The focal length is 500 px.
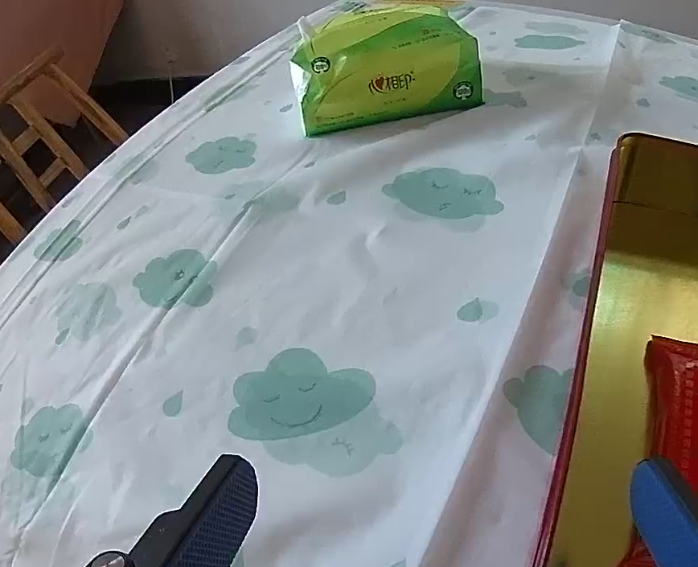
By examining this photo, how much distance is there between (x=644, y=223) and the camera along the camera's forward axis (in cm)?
23.6

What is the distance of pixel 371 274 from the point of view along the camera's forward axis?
9.99 inches

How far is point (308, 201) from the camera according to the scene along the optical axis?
305 mm

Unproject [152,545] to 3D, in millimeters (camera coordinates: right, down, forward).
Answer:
(-39, 46, 77)

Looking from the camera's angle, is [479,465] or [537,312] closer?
[479,465]

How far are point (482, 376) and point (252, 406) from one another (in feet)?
0.34

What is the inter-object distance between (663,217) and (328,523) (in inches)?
9.20

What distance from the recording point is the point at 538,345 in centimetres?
20.3

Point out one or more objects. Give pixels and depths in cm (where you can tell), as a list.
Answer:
- gold tin [605,258]
- wooden stool [20,138]
- green tissue pack [386,69]: 32.7 cm

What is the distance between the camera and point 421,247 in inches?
10.20

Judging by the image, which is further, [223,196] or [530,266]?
[223,196]

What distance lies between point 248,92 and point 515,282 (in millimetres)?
338

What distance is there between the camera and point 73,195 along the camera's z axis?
0.41m

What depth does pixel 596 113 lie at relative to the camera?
316 mm

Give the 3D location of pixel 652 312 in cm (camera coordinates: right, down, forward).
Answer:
(14.0, 1.2, 19.9)

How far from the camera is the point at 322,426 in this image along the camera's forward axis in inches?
7.97

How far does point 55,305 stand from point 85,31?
1.93 meters
